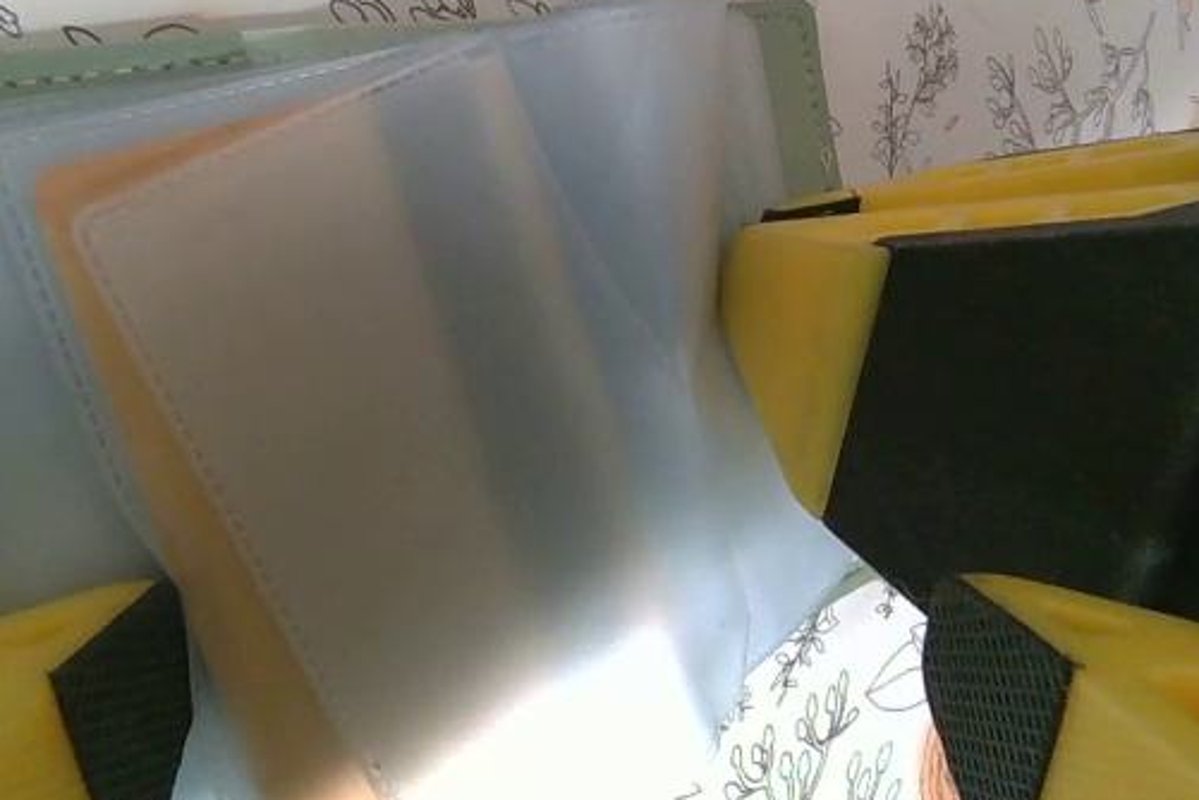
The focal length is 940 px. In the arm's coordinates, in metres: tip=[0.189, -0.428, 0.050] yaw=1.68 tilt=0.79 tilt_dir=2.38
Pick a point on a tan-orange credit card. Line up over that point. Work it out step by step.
Tan-orange credit card: at (99, 245)
Spot straight below the gripper: (447, 575)
Gap right in the image: about -0.038 m
Gap up in the image: about 0.038 m
Image right, in the arm's axes = (cos(yaw), sin(yaw)) = (cos(1.68), sin(1.68)) = (-0.109, 0.994)
Image up, in the arm's axes = (-sin(yaw), cos(yaw)) = (-0.994, -0.109)
Move = gap right * image right + gap up * image up = -0.038 * (-0.109, 0.994) + 0.038 * (-0.994, -0.109) = (-0.034, -0.042) m
New position = tip + move = (0.189, -0.428) + (-0.034, -0.042) = (0.155, -0.470) m
Distance to move = sqrt((-0.034)^2 + (-0.042)^2) = 0.054 m
Lined up to begin with (within 0.02 m)? 0.054 >= 0.02, so no
